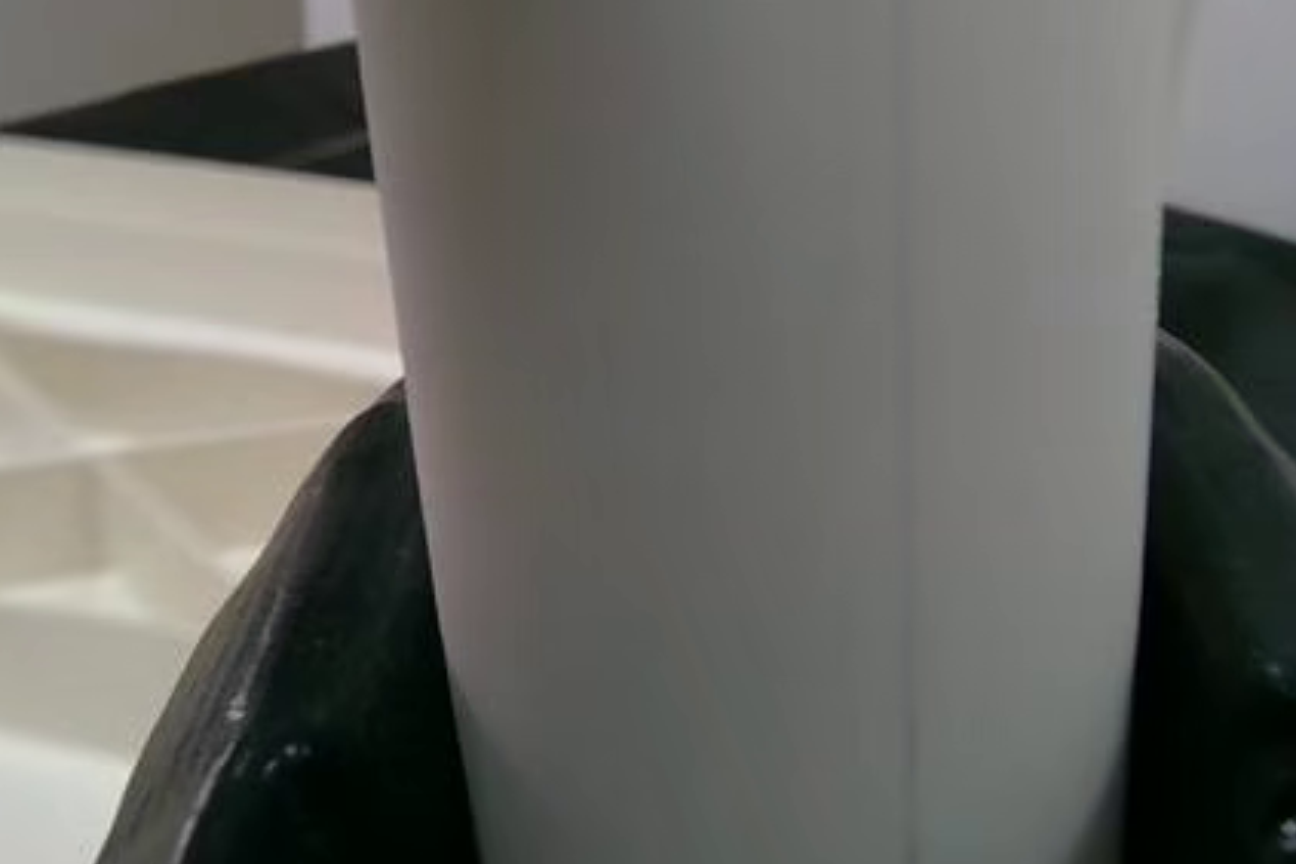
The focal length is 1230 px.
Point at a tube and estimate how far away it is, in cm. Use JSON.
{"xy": [764, 154], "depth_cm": 5.2}
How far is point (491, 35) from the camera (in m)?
0.054
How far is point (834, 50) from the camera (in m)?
0.052
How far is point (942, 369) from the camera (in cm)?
5.4
